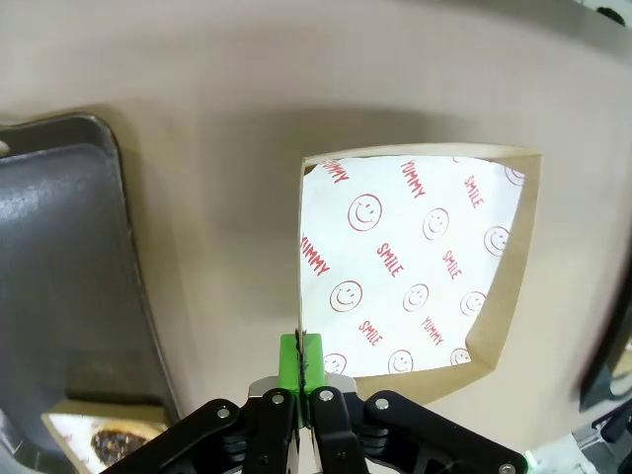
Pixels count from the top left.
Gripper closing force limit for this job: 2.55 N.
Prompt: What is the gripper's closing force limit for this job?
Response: 2.55 N

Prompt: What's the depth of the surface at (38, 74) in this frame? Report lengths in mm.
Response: About 171 mm from the camera.

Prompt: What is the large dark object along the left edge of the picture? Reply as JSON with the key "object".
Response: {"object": "dark grey tray"}

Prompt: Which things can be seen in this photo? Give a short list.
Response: Paper-lined open box, dark tray, small box with a brown item, green-tipped gripper, table

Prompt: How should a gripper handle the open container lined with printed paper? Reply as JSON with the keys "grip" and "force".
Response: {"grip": "pinch one thin side wall", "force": "gentle, so the wall does not crush or tear"}

